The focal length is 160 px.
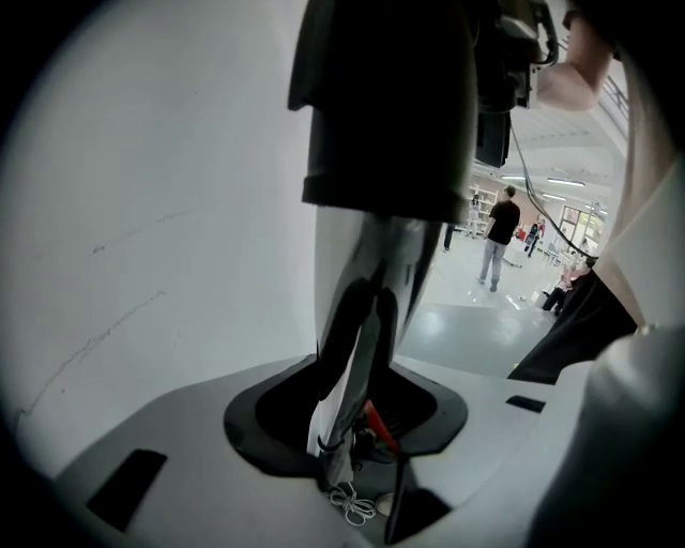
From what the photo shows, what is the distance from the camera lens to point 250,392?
5.3 centimetres

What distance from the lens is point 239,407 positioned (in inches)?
1.71

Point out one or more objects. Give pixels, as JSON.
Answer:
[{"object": "white cord", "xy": [359, 503]}, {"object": "chrome wand", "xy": [368, 288]}]
